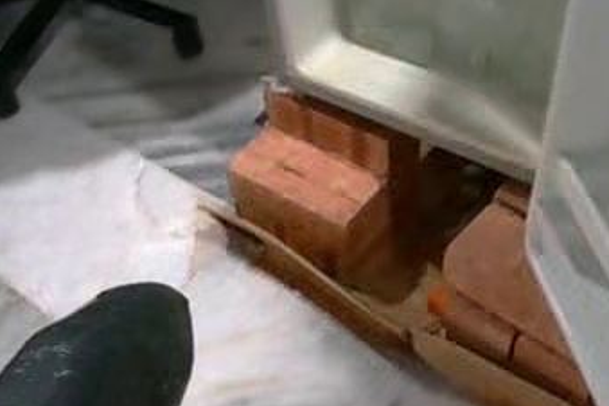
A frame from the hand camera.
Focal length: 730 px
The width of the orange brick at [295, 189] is 5.2 inches.
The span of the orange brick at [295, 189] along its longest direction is 8.4 inches.
